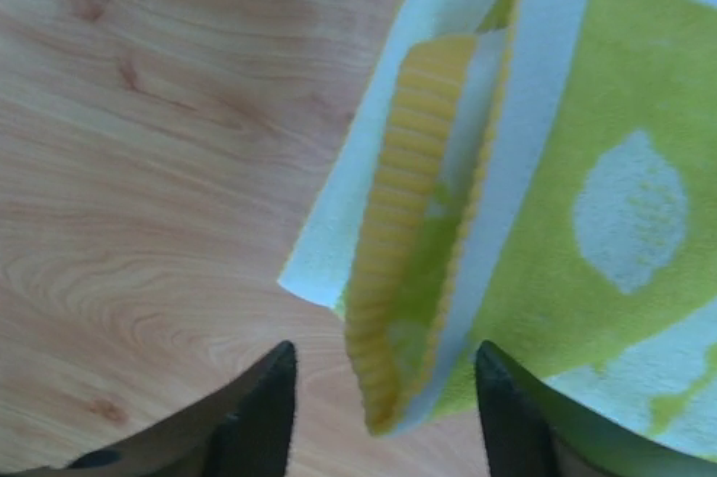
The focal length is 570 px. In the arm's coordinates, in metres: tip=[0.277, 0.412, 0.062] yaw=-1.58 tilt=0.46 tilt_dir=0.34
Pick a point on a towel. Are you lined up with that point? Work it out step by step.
Towel: at (595, 174)
Going straight down, the gripper lands at: (387, 358)
Gap right in the image ≈ 0.050 m
Gap up in the image ≈ 0.046 m
Image right, in the arm's axes = (cos(yaw), sin(yaw)) = (cos(-1.58), sin(-1.58)) = (-0.009, -1.000)
Image up, in the arm's axes = (-sin(yaw), cos(yaw)) = (1.000, -0.009)
Move = gap right * image right + gap up * image up = 0.050 * (-0.009, -1.000) + 0.046 * (1.000, -0.009) = (0.046, -0.050) m
New position = tip + move = (0.277, 0.412) + (0.046, -0.050) = (0.323, 0.362) m
Length of the move = sqrt(0.046^2 + (-0.050)^2) = 0.068 m
Lined up (within 0.02 m)? 0.068 >= 0.02, so no
